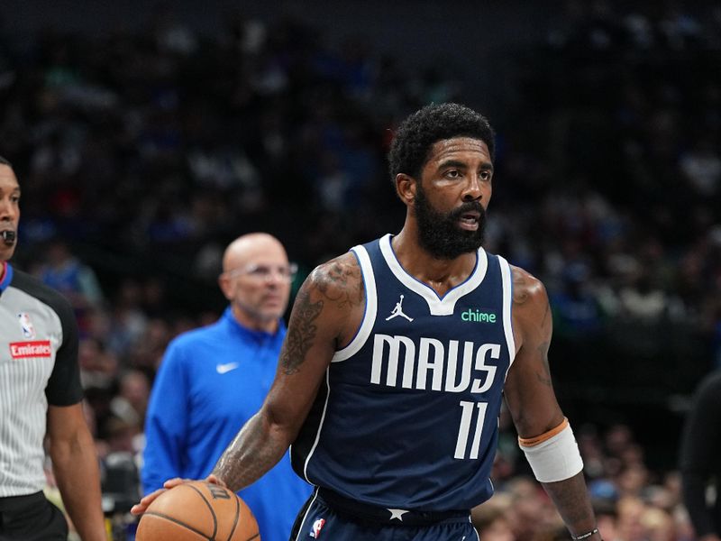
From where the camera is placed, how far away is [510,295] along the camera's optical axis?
7988 millimetres

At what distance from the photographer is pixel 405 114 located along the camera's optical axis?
3878 cm

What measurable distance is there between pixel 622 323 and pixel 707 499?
19.1 meters

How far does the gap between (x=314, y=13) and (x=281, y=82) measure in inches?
203

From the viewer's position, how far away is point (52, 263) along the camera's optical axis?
2497cm

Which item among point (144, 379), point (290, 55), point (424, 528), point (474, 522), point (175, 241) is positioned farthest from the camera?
point (290, 55)

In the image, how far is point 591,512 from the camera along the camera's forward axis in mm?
8289

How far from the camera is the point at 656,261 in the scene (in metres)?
33.3

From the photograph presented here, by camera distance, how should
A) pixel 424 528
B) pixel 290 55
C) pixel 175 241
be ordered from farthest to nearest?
pixel 290 55
pixel 175 241
pixel 424 528

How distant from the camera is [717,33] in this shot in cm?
3859

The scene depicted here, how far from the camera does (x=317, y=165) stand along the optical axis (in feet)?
114

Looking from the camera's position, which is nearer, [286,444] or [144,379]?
[286,444]

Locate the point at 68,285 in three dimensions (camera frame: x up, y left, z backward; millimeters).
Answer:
(-156, 3049, -25016)

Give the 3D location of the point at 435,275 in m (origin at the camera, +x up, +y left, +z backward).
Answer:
(-0.02, -0.25, -7.92)

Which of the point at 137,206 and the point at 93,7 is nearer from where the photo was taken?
the point at 137,206

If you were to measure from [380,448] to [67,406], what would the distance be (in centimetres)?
171

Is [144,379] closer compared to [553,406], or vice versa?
[553,406]

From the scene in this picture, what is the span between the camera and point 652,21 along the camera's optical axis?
38719mm

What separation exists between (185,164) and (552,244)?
617 centimetres

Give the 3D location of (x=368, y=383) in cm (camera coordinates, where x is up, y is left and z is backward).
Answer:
(-36, -2, -769)

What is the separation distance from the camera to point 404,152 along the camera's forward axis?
795 cm

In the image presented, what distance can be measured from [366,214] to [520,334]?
81.9ft

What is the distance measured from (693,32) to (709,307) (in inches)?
348
